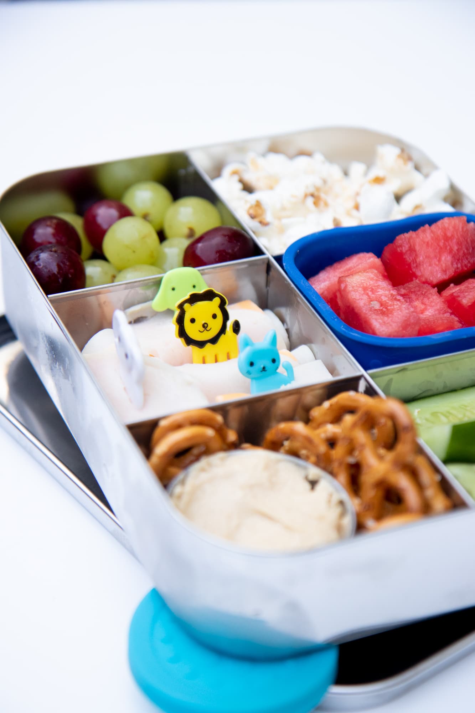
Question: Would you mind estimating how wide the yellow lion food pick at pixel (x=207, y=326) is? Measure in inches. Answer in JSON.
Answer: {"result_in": 0.6}

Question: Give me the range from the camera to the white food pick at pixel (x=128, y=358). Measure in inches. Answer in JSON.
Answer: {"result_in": 12.1}

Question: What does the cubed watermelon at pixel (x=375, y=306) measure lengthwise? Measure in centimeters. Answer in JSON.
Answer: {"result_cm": 2.8}

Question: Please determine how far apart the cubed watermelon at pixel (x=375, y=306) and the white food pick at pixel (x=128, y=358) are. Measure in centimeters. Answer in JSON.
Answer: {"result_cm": 8.1}

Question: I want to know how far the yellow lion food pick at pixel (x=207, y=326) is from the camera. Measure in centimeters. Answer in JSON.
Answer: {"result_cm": 33.1}

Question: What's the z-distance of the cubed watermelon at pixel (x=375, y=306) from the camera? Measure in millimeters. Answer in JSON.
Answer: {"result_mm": 344}

